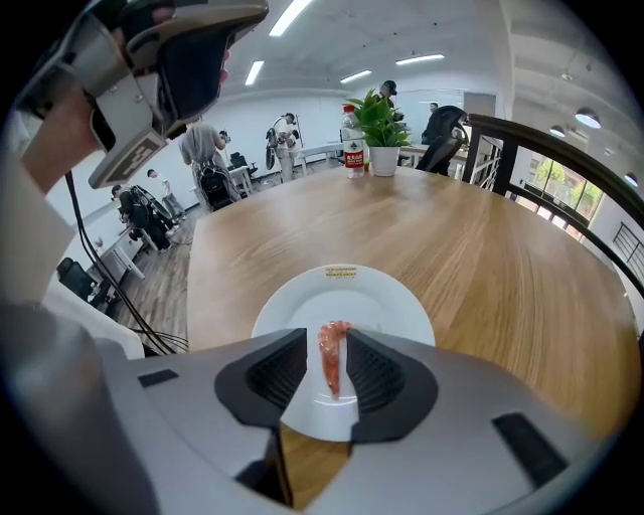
Question: How much is the distance from the white plate seen at (341, 291) to point (280, 242)?
1. 0.060 meters 2. 0.227 meters 3. 0.146 meters 4. 0.094 meters
Answer: 3

Question: Point (451, 278) or point (362, 147), which one's closer?
1. point (451, 278) 2. point (362, 147)
Answer: 1

Question: the depth at the white plate seen at (341, 291)?
1. 0.159 meters 2. 0.309 meters
Answer: 1

